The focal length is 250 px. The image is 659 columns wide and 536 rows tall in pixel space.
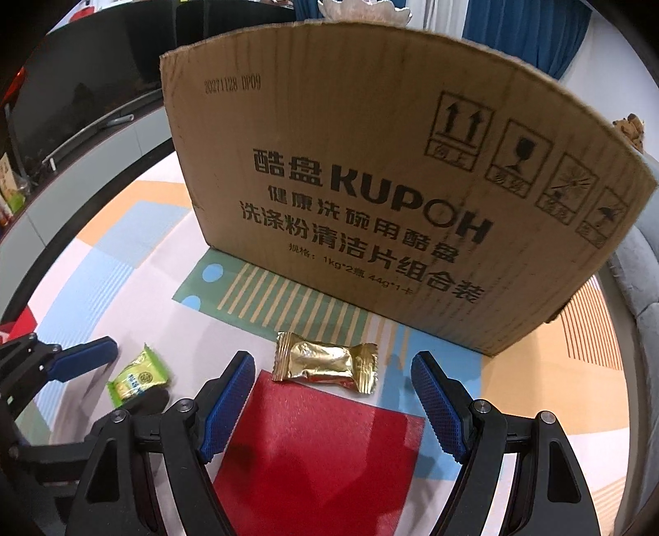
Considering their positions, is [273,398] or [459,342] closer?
[273,398]

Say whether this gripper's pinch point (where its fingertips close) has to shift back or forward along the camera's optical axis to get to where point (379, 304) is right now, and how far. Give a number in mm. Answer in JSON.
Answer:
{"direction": "forward", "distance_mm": 20}

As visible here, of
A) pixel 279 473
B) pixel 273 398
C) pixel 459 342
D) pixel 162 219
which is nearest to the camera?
pixel 279 473

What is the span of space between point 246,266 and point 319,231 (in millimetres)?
81

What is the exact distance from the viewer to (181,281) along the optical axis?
16.7 centimetres

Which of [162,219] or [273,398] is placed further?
[162,219]

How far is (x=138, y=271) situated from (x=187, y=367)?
10.6 centimetres

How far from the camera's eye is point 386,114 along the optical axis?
67mm

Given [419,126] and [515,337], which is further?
[515,337]

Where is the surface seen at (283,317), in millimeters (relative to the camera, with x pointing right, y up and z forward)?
(-31, -21, 156)

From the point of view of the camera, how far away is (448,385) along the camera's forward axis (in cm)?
8.7

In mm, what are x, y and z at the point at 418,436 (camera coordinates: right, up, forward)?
(46, -83, 115)

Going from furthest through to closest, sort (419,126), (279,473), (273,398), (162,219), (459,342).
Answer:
(162,219) → (459,342) → (273,398) → (279,473) → (419,126)

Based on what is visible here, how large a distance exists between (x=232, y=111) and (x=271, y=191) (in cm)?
4.4

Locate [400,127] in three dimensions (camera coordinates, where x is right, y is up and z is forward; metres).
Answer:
(0.021, 0.050, 0.068)

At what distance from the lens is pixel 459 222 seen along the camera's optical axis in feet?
0.279

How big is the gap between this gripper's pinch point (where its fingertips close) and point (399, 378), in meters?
0.042

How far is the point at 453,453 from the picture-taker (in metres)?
0.064

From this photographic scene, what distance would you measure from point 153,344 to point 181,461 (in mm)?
116

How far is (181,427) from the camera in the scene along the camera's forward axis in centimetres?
6.1

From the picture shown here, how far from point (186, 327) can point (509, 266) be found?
18.3 centimetres

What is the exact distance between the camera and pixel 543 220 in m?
0.066

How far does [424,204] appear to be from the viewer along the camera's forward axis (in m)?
0.087

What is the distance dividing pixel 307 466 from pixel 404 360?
0.271 ft

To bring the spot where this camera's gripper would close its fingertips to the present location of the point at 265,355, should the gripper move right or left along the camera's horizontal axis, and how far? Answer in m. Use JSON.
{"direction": "left", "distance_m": 0.041}

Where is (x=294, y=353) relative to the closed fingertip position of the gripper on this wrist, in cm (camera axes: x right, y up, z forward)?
(-2.2, -0.1, 0.4)

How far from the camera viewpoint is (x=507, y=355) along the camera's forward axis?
0.480 ft
